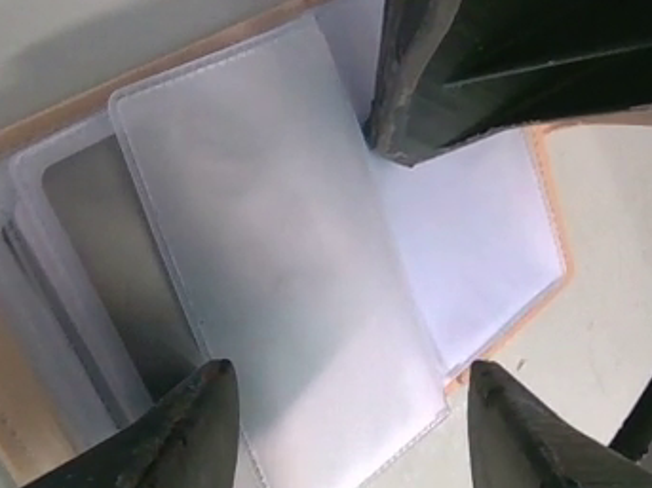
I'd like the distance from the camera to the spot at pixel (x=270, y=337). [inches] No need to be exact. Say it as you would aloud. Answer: Six inches
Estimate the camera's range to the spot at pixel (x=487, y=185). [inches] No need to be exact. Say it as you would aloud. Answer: Eight inches
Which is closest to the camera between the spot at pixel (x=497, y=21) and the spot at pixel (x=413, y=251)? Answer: The spot at pixel (x=497, y=21)
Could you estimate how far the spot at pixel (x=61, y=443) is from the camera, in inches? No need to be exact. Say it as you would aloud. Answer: Six inches
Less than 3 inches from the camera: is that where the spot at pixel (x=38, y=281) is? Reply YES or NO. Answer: NO
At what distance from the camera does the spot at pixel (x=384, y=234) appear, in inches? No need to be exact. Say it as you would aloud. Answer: Seven inches
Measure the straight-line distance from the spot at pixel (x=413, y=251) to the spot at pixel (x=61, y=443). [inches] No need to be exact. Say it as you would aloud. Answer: Three inches
